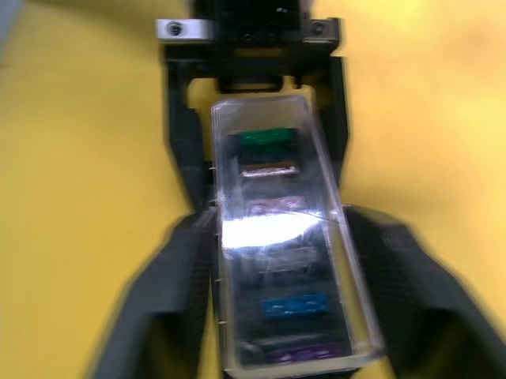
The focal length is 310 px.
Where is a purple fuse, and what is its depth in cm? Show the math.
Pixel: (326, 350)
Edges: (269, 358), (339, 349)
Apparent size = √((339 - 269)² + (358 - 349)²) = 71 px
Real size ≈ 1.8 cm
Depth = focal length · real size / apparent size = 310 · 1.8 / 71 = 7.9 cm
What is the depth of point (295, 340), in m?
0.08
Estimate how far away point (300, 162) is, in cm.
11.4
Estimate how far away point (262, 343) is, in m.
0.08
